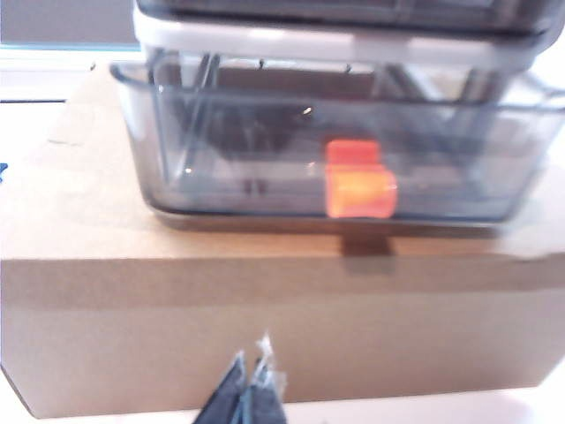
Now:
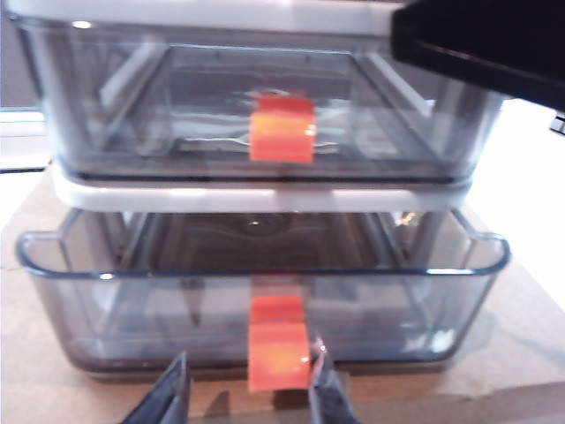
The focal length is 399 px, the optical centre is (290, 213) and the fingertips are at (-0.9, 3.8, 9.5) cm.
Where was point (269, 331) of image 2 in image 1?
[349, 168]
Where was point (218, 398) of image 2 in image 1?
[289, 246]
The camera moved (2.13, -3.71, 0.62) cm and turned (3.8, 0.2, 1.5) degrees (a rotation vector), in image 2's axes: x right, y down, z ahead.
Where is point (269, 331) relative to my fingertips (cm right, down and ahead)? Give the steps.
Match in image 1: (349, 168)
Lens distortion: small
Corrected for the turn = (349, 168) rotated by (-3.8, -0.2, -1.5) degrees = (346, 193)
Disparity in y = 193 - 331 = -138 px
Pixels from centre = 193 - 213 = -20 px
Depth = (focal length · move down - pixels from centre · move ahead) / disparity = (399 · (-3.71) - (-20) · 0.62) / (-138) = (-1480.29 - (-12.4)) / (-138) = -1467.89 / (-138) = 10.6 cm
Right of the camera = (x - centre x) · depth / focal length = (269 - 290) · 10.6 / 399 = -0.6 cm
Down from the camera = (y - centre y) · depth / focal length = (331 - 213) · 10.6 / 399 = 3.1 cm
Offset = (right, down, depth) - fingertips = (-0.6, 3.1, 10.6) - (-0.9, 3.8, 9.5) = (0.3, -0.7, 1.1) cm
Would the fingertips close on that exact spot? maybe
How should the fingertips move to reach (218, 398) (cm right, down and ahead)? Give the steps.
Match in image 1: (289, 246)
Lens distortion: small
Corrected for the turn = (289, 246) rotated by (-3.8, -0.2, -1.5) degrees = (289, 273)
Disparity in y = 273 - 398 = -125 px
Pixels from centre = 273 - 213 = 60 px
Depth = (focal length · move down - pixels from centre · move ahead) / disparity = (399 · (-3.71) - 60 · 0.62) / (-125) = (-1480.29 - 37.2) / (-125) = -1517.49 / (-125) = 12.1 cm
Right of the camera = (x - centre x) · depth / focal length = (218 - 290) · 12.1 / 399 = -2.2 cm
Down from the camera = (y - centre y) · depth / focal length = (398 - 213) · 12.1 / 399 = 5.6 cm
Offset = (right, down, depth) - fingertips = (-2.2, 5.6, 12.1) - (-0.9, 3.8, 9.5) = (-1.3, 1.8, 2.6) cm
Would the fingertips close on that exact spot? no
